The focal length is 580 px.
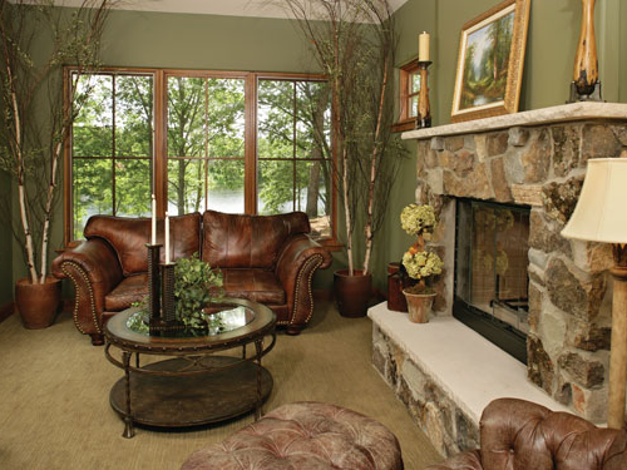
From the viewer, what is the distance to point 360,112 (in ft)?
17.2

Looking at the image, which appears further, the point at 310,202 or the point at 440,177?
the point at 310,202

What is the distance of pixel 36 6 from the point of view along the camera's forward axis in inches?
199

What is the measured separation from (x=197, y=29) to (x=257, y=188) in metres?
1.55

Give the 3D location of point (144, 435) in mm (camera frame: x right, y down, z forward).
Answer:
(-830, 989, 2880)

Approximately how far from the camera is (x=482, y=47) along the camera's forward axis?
3.38 meters

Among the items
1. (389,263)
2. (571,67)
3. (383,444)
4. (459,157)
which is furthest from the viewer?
(389,263)

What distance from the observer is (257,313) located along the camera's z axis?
327cm

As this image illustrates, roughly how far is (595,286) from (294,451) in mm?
1323

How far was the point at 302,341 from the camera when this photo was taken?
4394 millimetres

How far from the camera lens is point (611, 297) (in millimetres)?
2286

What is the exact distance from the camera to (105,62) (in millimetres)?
5222

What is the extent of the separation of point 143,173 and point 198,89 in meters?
0.93

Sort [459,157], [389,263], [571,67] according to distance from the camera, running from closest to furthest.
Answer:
[571,67], [459,157], [389,263]

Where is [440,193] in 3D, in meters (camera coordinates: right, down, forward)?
(0.80, -0.26, 3.62)

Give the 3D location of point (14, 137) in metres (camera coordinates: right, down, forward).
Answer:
(-2.44, -0.80, 4.81)

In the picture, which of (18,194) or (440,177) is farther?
(18,194)

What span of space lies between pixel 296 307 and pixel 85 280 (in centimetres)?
153

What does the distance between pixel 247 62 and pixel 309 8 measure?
75cm

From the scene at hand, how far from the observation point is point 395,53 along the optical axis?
5260 mm

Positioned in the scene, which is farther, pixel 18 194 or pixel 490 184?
pixel 18 194

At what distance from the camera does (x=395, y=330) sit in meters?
3.40

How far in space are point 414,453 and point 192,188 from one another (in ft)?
11.6
